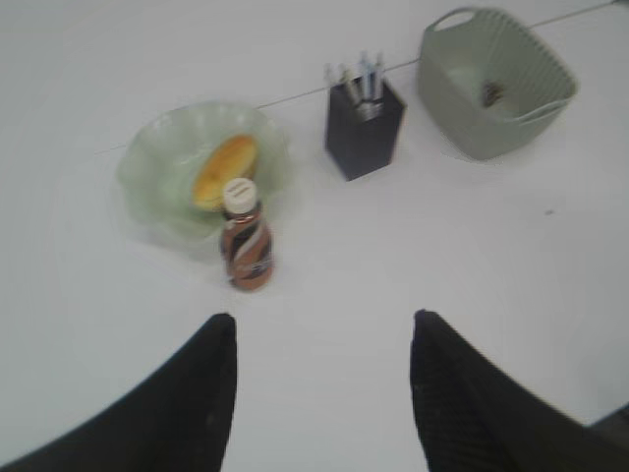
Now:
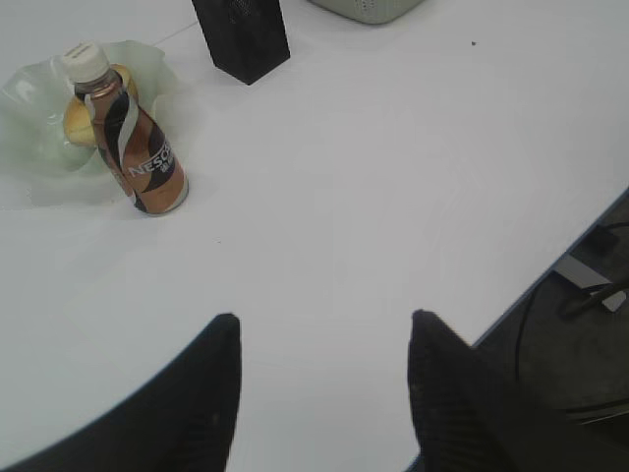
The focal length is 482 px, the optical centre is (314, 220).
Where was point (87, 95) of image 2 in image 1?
[233, 220]
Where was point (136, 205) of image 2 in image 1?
[230, 281]
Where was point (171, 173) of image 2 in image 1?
[265, 270]
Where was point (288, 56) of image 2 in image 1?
[389, 163]
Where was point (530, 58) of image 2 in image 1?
[596, 252]
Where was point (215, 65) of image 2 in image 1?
[326, 150]
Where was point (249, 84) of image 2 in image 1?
[348, 181]
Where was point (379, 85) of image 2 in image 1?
[459, 227]
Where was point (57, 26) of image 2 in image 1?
[198, 46]
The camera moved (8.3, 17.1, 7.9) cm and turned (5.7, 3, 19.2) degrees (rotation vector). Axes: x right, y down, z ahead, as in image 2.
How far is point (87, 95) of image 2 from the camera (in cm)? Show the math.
Same point in image 1: (233, 220)
Lens distortion: small
With the camera's turn undone = (233, 220) rotated by (-5.7, -3, -19.2) degrees = (219, 299)
Shift in y = 299 - 95 = 204 px
Pixels from centre = 299 - 220 = 79 px
Depth = (focal length * move down - pixels from centre * move ahead) / shift = (482 * 17.1 - 79 * 7.9) / 204 = (8242.2 - 624.1) / 204 = 7618.1 / 204 = 37.3 cm
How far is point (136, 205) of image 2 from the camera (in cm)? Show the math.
Same point in image 1: (230, 281)
Lens distortion: small
With the camera's turn undone = (230, 281) rotated by (-5.7, -3, -19.2) degrees = (236, 360)
Shift in y = 360 - 205 = 155 px
Pixels from centre = 360 - 220 = 140 px
Depth = (focal length * move down - pixels from centre * move ahead) / shift = (482 * 17.1 - 140 * 7.9) / 155 = (8242.2 - 1106) / 155 = 7136.2 / 155 = 46.0 cm
